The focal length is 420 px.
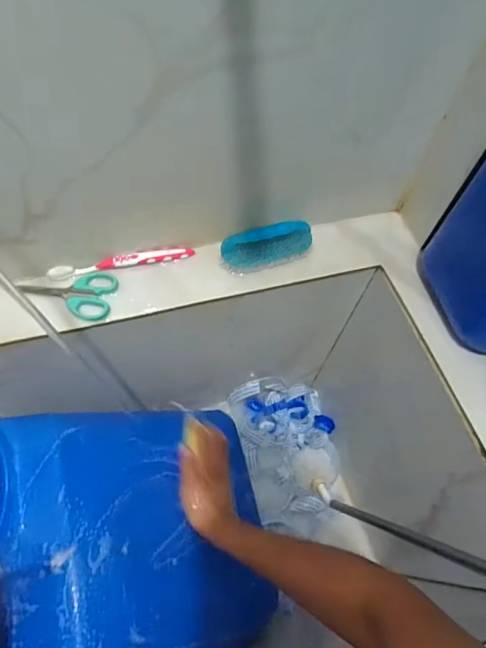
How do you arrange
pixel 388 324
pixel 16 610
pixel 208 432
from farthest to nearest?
pixel 388 324, pixel 208 432, pixel 16 610

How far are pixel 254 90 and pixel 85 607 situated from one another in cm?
51.7

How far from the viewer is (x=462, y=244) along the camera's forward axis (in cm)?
44.8

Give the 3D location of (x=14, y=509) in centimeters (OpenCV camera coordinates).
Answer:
(-21.8, 17.7, 39.6)

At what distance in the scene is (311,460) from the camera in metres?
0.82

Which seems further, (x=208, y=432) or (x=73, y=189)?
(x=208, y=432)

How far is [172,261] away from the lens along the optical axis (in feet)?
1.81

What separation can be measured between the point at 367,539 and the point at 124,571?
0.53 metres

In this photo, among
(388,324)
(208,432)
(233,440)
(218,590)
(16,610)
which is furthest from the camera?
(388,324)

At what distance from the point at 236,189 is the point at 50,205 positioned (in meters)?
0.21

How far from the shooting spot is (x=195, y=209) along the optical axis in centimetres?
50.5

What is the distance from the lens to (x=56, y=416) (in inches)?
18.28

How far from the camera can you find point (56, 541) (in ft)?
1.31

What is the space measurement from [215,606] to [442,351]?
41.3 cm

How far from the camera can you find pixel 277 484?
791 mm

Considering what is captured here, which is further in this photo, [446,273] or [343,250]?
[343,250]

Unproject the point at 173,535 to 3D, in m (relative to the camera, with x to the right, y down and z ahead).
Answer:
(-0.082, 0.248, 0.490)

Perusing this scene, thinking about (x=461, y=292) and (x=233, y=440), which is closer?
(x=461, y=292)

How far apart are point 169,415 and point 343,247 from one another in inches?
13.22

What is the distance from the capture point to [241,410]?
0.85m

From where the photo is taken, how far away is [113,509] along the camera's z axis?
17.60 inches

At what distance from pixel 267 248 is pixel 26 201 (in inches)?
11.00

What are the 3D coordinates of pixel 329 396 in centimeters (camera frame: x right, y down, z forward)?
(18.8, 15.7, 90.9)
